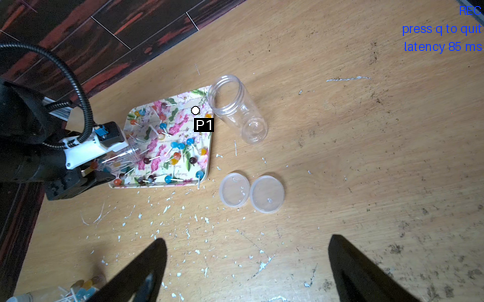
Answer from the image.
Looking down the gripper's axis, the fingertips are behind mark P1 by 33.2cm.
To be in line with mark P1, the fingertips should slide 12.0cm to the left.
